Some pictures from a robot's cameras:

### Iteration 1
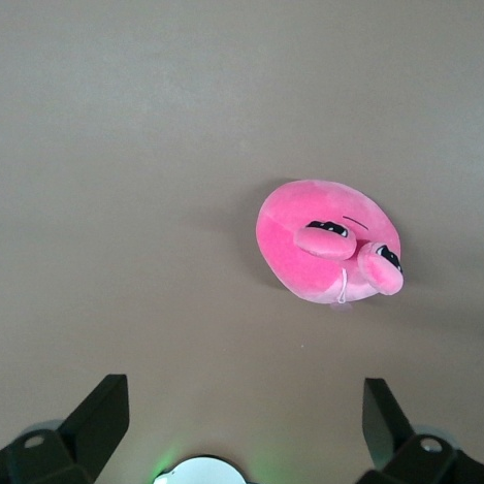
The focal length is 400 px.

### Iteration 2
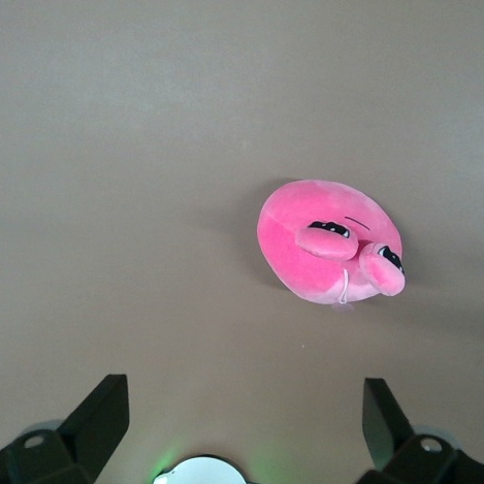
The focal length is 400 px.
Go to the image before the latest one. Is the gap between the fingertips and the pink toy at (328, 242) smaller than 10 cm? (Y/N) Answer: N
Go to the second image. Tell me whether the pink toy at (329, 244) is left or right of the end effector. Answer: Going by the photo, right.
